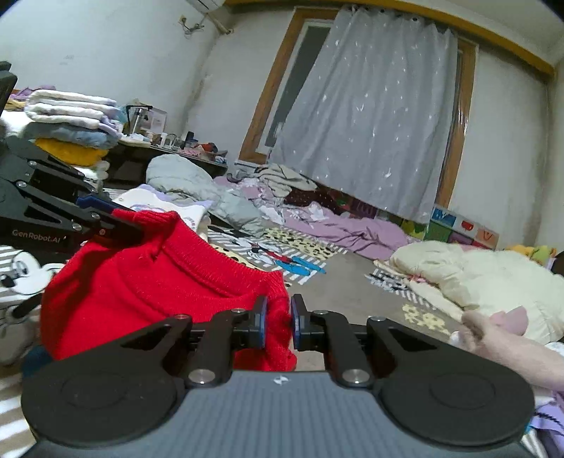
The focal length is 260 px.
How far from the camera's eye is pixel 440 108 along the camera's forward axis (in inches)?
50.76

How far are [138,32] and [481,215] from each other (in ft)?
8.979

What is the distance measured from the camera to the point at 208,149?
75.09 inches

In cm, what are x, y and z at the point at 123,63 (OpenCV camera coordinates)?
(-113.0, -126.8, 133.6)

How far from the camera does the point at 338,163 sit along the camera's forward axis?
1.614m

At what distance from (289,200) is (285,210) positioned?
0.115 metres

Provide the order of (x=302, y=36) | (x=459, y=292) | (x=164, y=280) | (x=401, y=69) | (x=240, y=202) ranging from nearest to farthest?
(x=164, y=280) < (x=459, y=292) < (x=240, y=202) < (x=401, y=69) < (x=302, y=36)

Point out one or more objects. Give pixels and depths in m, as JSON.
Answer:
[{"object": "red sweater", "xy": [148, 278], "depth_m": 0.166}, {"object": "grey jacket", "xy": [197, 187], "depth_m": 0.847}]

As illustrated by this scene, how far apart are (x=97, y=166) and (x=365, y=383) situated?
633 millimetres

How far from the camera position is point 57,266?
0.891 feet

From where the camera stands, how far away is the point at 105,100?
42.3cm

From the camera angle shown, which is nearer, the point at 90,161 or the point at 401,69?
the point at 90,161

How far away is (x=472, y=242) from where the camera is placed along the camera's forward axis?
1.337 m

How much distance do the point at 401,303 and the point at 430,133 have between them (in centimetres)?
121.5

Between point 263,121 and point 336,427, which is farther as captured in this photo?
point 263,121

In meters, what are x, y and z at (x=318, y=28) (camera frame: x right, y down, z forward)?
(0.335, -1.753, 1.655)

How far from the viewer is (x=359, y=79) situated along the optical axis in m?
1.514

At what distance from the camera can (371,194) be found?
155.8 centimetres
